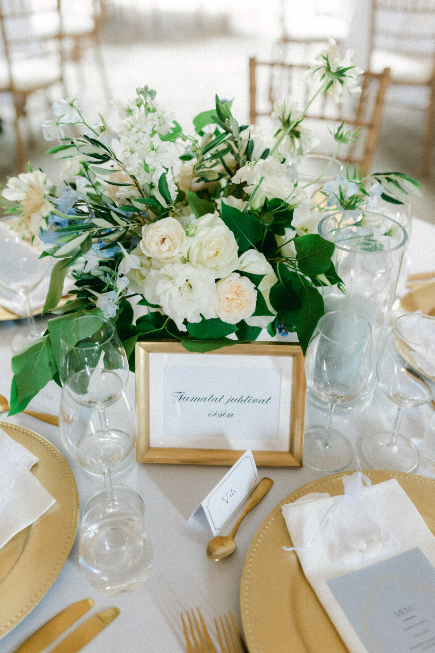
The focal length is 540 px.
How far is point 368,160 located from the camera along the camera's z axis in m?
2.00

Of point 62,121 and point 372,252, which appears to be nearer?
point 62,121

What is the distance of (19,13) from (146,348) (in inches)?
150

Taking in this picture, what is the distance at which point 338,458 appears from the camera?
0.88 metres

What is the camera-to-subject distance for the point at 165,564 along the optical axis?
74 cm

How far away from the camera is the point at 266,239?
33.0 inches

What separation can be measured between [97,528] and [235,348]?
33 cm

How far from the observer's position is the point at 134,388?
971 millimetres

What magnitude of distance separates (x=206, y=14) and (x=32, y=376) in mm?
7054

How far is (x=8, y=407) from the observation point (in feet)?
3.17

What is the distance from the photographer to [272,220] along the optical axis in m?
0.81

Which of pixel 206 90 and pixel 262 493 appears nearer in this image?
pixel 262 493

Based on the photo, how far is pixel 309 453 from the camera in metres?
0.89

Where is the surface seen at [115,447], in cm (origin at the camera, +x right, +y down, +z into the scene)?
(-14, 16, 72)

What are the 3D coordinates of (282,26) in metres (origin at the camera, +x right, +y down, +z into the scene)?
(0.56, -2.58, 4.62)

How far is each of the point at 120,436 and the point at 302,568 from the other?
0.97ft

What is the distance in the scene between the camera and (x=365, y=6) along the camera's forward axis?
150 inches

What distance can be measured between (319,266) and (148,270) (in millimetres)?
251

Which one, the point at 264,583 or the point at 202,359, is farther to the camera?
the point at 202,359

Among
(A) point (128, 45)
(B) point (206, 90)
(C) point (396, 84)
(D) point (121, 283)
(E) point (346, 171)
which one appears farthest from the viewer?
(A) point (128, 45)

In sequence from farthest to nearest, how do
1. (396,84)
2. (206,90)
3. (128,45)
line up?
(128,45) → (206,90) → (396,84)

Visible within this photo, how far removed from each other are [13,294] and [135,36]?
258 inches

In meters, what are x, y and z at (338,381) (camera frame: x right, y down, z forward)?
(0.18, 0.08, 0.81)
